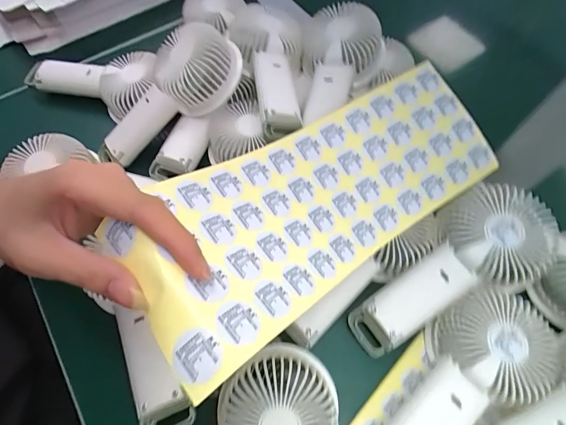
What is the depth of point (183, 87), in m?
0.35
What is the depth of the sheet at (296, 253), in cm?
23.4
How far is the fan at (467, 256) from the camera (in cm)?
27.7
